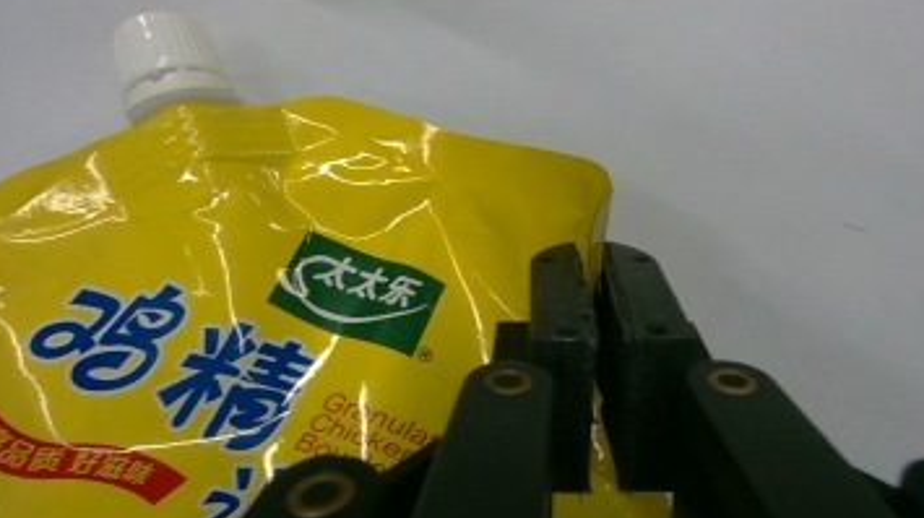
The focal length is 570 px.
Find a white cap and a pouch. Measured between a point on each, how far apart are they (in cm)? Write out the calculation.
White cap: pixel (170, 61), depth ≈ 11.4 cm
Pouch: pixel (251, 334), depth ≈ 10.8 cm
Offset across the image ≈ 5.8 cm
Depth offset = 11.4 - 10.8 = 0.6 cm
Total distance = sqrt(offset across the image^2 + depth offset^2) = sqrt(5.8^2 + 0.6^2) = 5.8 cm
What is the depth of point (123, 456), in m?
0.097
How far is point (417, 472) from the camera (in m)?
0.065
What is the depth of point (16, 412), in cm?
9.7
